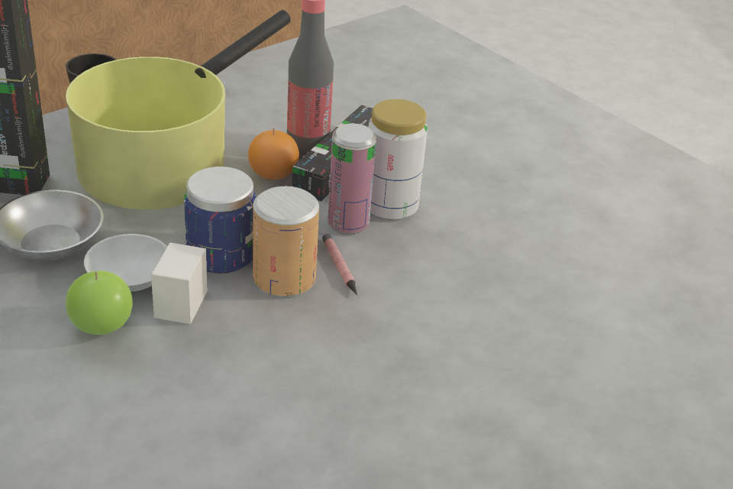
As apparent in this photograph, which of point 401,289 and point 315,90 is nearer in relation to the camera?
point 401,289

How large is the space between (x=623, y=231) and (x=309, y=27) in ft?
1.585

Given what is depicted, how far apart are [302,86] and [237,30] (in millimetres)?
679

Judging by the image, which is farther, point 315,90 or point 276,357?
point 315,90

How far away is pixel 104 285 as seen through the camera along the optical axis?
1.149 m

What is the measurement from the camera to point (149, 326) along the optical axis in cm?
119.7

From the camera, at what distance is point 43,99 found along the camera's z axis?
1844 millimetres

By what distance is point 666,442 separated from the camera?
1105mm

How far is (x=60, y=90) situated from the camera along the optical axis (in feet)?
6.094

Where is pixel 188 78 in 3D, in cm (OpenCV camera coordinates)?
(-24.1, -22.5, 147.0)

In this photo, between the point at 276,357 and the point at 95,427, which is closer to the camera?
the point at 95,427

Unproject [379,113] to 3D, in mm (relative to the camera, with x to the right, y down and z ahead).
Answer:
(16, -160, 1326)

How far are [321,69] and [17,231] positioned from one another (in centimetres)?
43.2

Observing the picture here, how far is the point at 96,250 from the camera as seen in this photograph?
126.6 cm

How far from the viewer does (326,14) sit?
3747 millimetres

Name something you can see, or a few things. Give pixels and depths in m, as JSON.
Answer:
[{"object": "jar", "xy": [398, 157], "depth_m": 1.330}, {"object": "pot", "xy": [153, 106], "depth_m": 1.504}]

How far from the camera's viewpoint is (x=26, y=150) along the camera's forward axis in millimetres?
1344

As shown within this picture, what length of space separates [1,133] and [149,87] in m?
0.231
